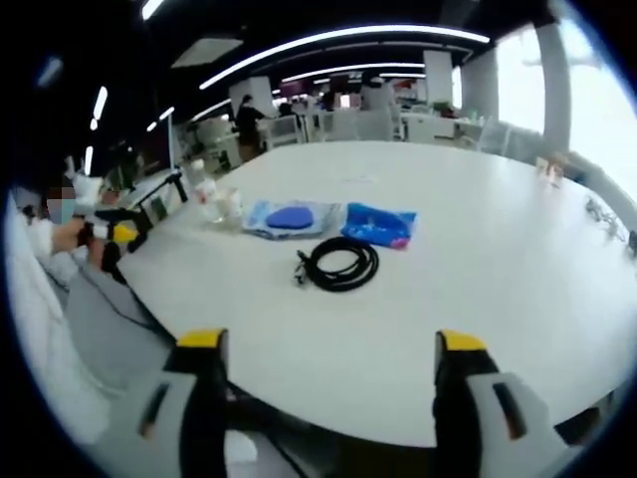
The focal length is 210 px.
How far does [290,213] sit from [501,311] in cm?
44.5

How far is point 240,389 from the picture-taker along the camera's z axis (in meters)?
0.181

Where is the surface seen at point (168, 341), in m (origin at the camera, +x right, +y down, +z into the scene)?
(-0.262, 0.164, 0.239)

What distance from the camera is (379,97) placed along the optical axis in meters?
2.118

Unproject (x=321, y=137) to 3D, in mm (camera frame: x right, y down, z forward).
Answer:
(-54, -973, 1789)

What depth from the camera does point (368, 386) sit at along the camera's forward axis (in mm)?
175

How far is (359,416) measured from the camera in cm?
15.0

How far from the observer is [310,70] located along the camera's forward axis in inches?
164.62

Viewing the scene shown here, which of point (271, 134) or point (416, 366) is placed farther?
point (271, 134)

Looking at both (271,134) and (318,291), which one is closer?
(318,291)

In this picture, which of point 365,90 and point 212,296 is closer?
point 212,296

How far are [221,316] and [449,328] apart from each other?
316mm

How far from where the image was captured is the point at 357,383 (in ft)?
0.592

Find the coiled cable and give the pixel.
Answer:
(337, 263)

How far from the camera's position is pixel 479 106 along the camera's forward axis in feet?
9.610

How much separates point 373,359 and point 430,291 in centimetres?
12.6

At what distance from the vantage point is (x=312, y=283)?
0.306m

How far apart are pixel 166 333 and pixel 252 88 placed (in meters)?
5.910
